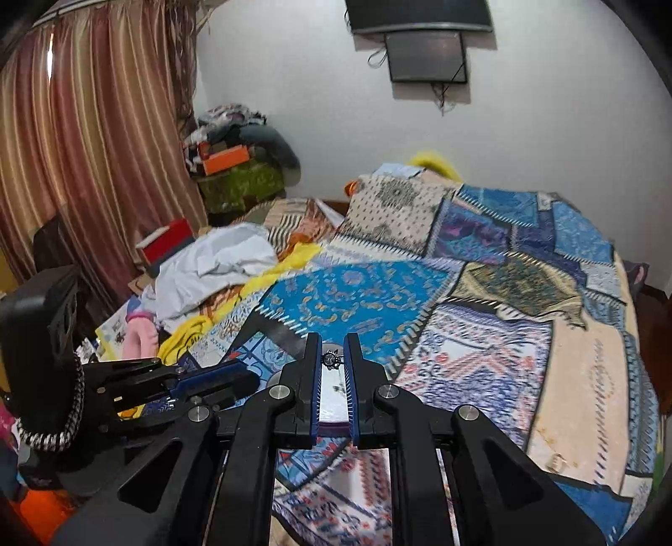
(1) Does the camera see the red box at [168, 244] from a shorter distance than the bedspread at [483, 328]?
Options: No | Yes
Solution: No
(2) Pixel [161, 221] vs pixel [347, 228], which is nearer the lens?
Options: pixel [347, 228] | pixel [161, 221]
Solution: pixel [347, 228]
(3) Please report the distance between the lens and pixel [450, 389].
Options: 4.9 inches | 8.8 inches
Solution: 8.8 inches
(4) Figure out whether pixel [238, 250] or pixel [118, 219] is nearer the camera.
Options: pixel [118, 219] | pixel [238, 250]
Solution: pixel [238, 250]
(5) What's the z-distance of pixel [416, 135] from the camera?
Options: 4.9 inches | 47.1 inches | 10.4 inches | 22.2 inches
Solution: 47.1 inches
(6) What is the true 3D distance from the bedspread at [483, 328] to the red box at [168, 244]?
Options: 100.5 inches | 47.7 inches
Solution: 47.7 inches
